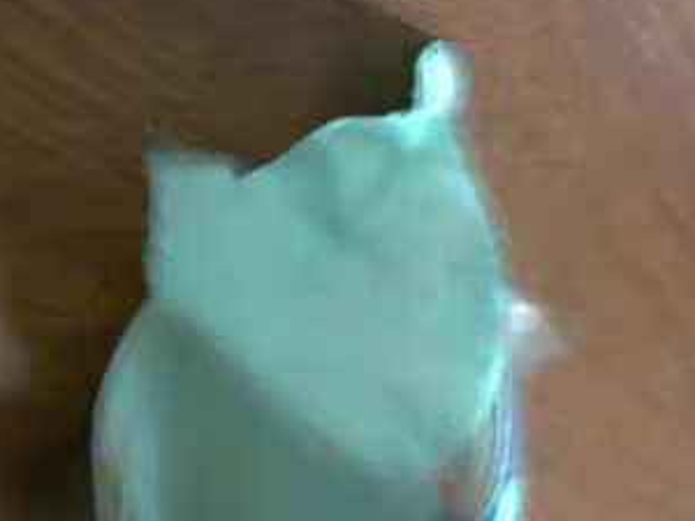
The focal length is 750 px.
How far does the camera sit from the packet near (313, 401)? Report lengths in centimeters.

8.0 cm

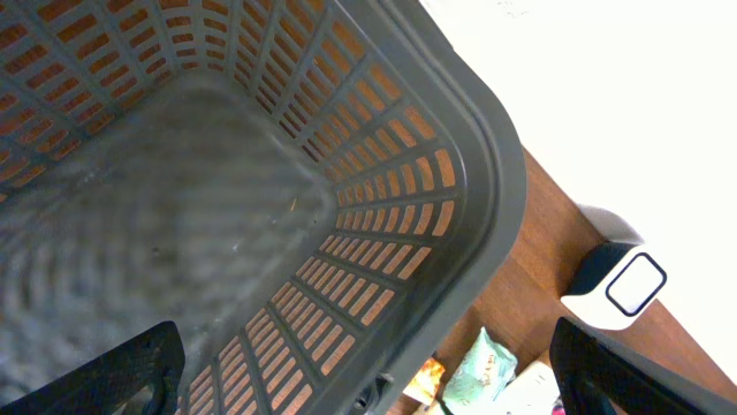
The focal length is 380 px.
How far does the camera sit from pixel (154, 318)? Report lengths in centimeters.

37.3 cm

